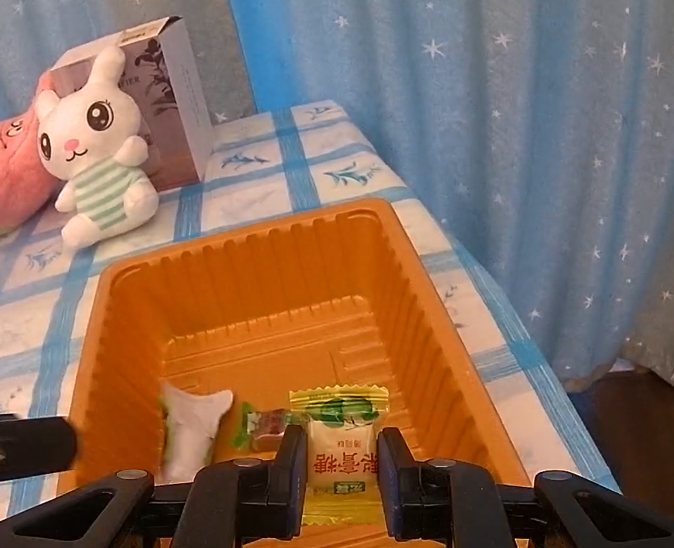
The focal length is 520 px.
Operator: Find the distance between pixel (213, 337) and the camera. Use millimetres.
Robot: Looks like 389 millimetres.
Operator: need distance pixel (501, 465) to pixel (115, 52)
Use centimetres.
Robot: ~51.3 centimetres
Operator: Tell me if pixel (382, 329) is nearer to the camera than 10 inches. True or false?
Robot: False.
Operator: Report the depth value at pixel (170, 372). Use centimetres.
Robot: It's about 36.6 centimetres away.
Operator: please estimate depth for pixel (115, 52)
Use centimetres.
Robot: The depth is 48.1 centimetres.
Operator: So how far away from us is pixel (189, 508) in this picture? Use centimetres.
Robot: About 7.6 centimetres from the camera.
